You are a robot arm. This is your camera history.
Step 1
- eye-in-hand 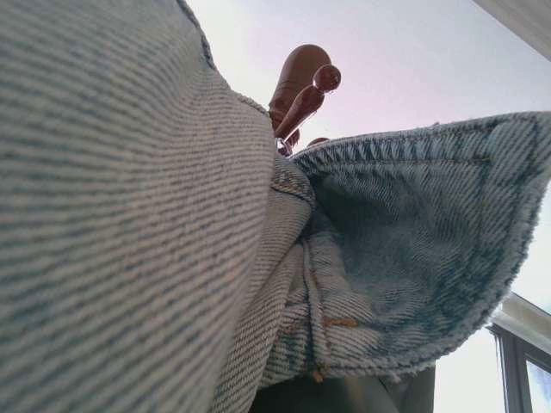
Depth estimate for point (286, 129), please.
Somewhere near 1.3 ft.

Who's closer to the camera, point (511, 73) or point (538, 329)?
It looks like point (511, 73) is nearer.

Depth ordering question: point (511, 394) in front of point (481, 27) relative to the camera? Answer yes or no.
no

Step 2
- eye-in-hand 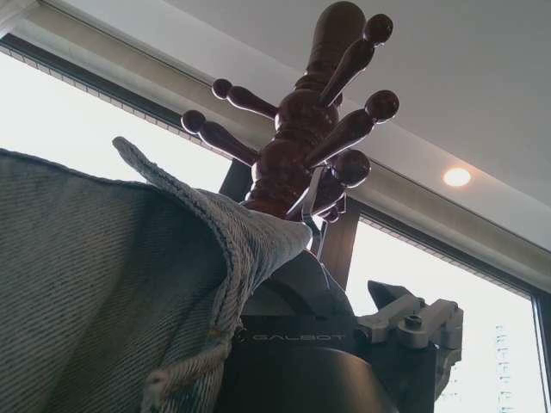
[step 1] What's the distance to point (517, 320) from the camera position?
Depth: 5.3 ft.

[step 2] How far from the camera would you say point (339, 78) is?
1.3 ft or so.

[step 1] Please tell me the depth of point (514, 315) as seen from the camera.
Point (514, 315) sits about 5.3 ft away.

